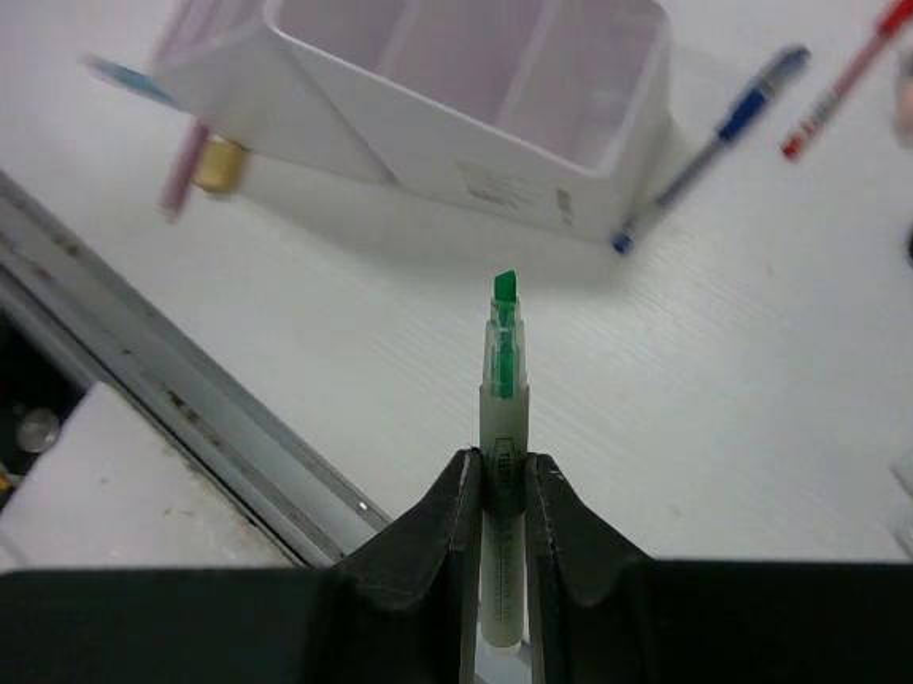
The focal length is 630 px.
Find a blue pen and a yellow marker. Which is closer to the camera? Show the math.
Blue pen: at (788, 64), depth ≈ 33.4 cm
Yellow marker: at (219, 167), depth ≈ 41.0 cm
Compare the depths: 33.4 < 41.0
Answer: blue pen
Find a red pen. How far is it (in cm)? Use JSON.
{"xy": [877, 46], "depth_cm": 32.6}
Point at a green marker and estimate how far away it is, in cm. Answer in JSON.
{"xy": [505, 388], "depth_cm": 13.0}
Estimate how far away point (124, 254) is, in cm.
42.8
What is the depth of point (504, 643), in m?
0.16
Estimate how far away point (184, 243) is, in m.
0.42
